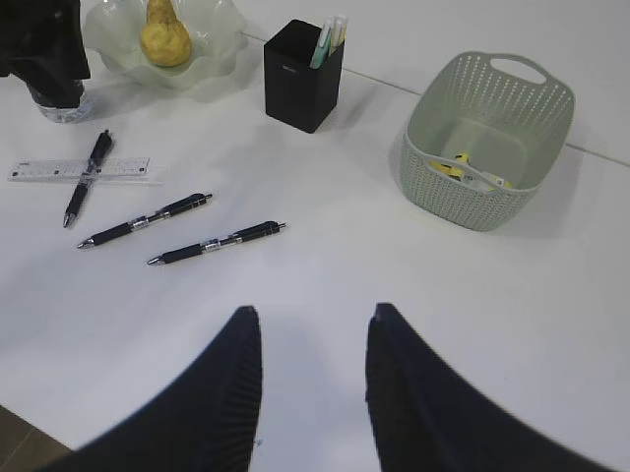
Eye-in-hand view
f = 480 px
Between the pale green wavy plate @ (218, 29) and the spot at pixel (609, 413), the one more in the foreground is the spot at pixel (609, 413).
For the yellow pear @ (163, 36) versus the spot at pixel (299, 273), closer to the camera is the spot at pixel (299, 273).
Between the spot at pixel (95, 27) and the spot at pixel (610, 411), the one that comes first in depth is the spot at pixel (610, 411).
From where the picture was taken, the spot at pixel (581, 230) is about 555 mm away.
